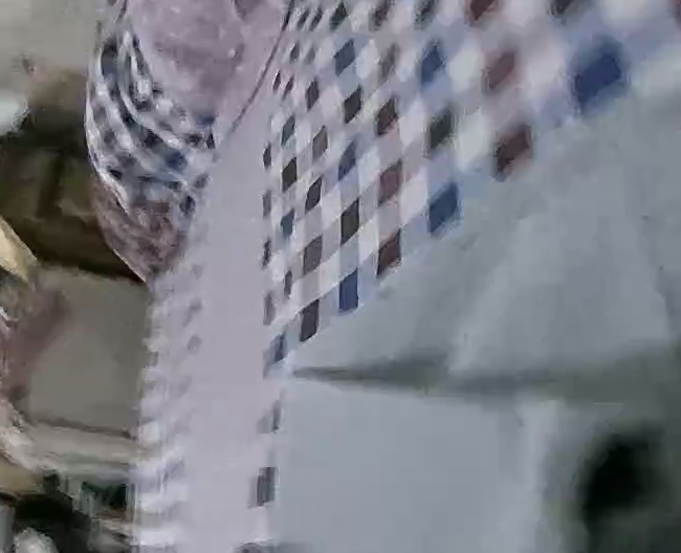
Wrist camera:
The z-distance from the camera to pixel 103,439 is 127.1 centimeters.
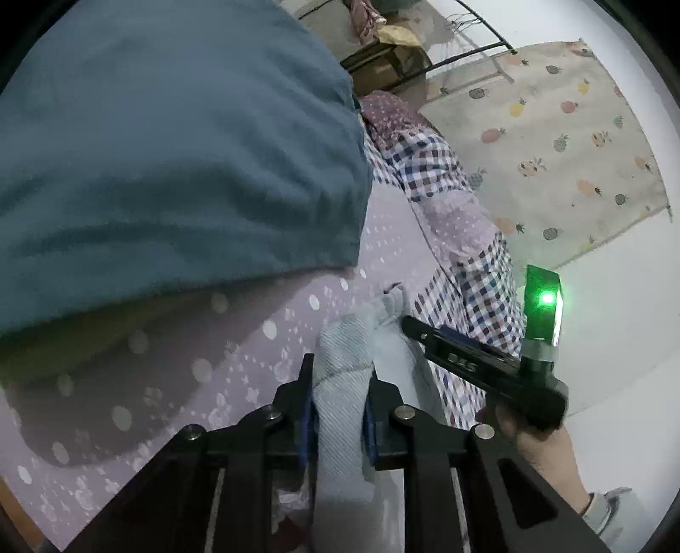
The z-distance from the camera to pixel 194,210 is 7.3 centimeters.
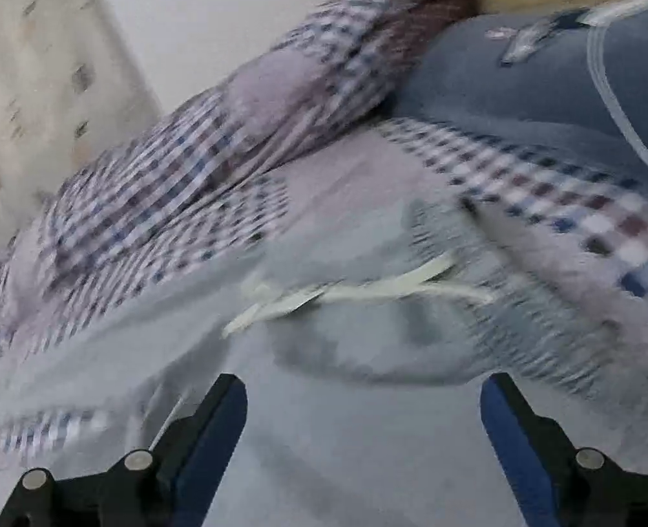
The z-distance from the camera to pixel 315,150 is 93.4 centimeters.
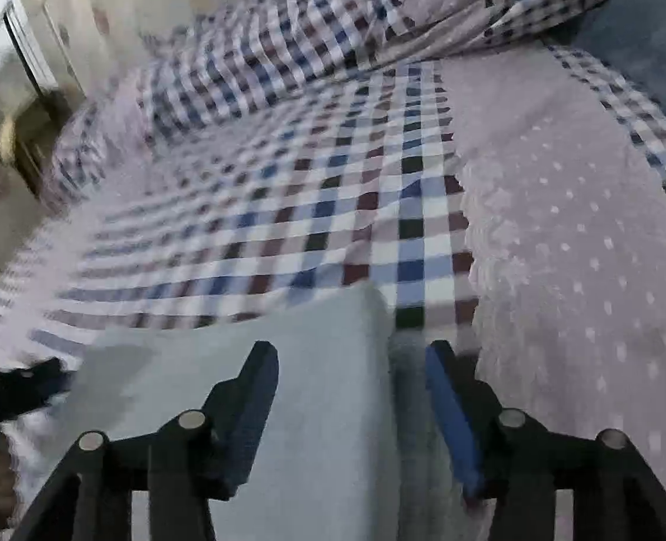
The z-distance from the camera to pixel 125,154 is 80.5 centimeters.
